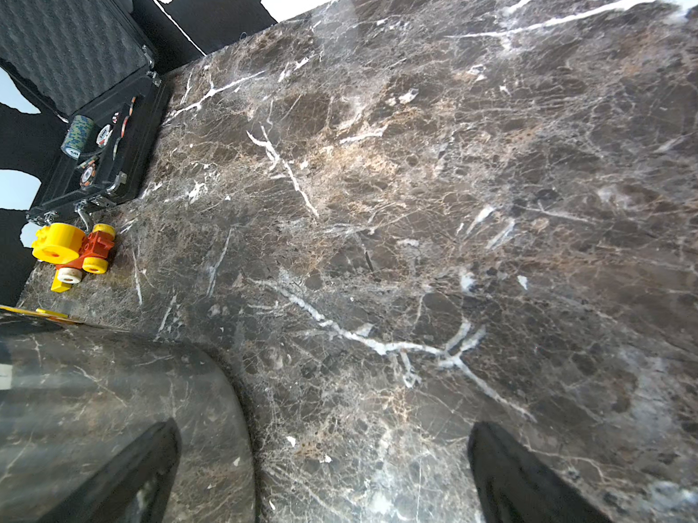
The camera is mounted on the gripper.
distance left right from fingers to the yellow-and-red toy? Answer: Just about 330 millimeters to the left.
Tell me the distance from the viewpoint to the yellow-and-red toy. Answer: About 383 millimeters.
